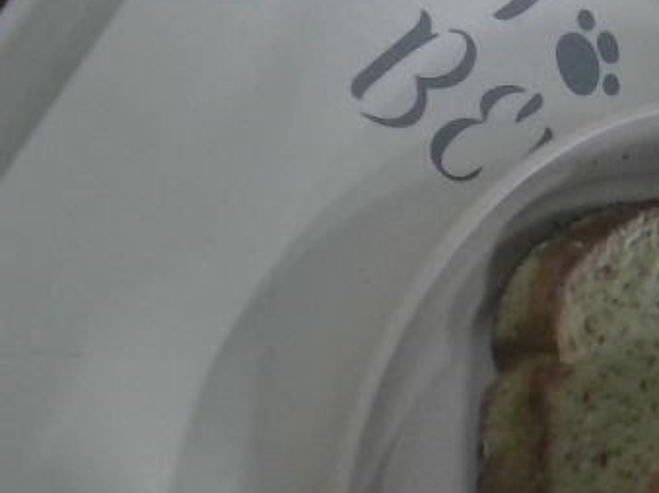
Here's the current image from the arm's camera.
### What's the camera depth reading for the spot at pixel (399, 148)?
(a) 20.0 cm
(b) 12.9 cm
a

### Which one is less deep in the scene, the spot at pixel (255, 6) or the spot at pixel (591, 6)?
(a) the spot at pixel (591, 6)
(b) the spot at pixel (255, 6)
b

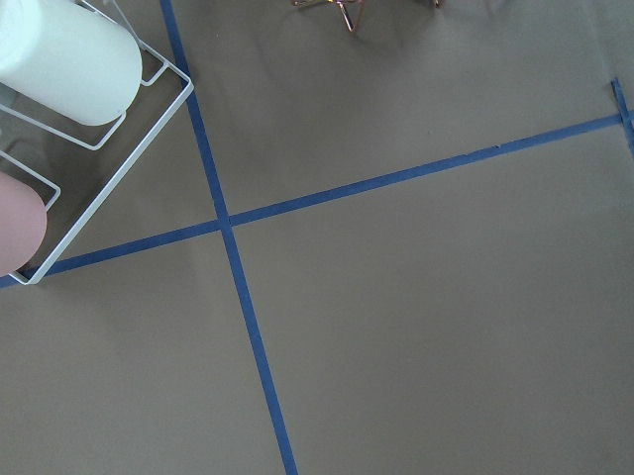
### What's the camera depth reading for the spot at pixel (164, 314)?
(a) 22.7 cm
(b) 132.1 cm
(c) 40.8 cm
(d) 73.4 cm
c

